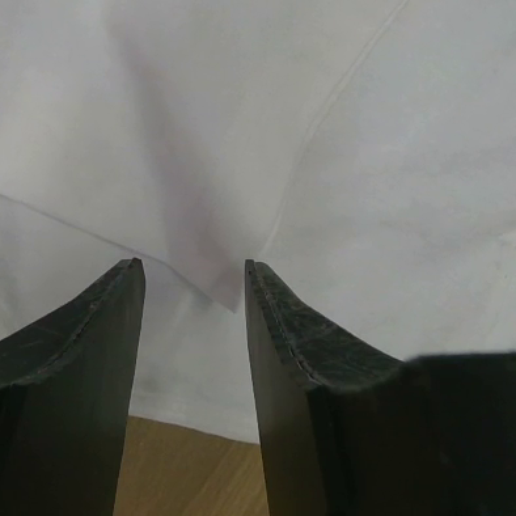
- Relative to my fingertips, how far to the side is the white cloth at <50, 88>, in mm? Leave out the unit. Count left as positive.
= 47
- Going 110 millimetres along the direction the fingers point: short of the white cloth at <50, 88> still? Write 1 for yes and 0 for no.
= 0
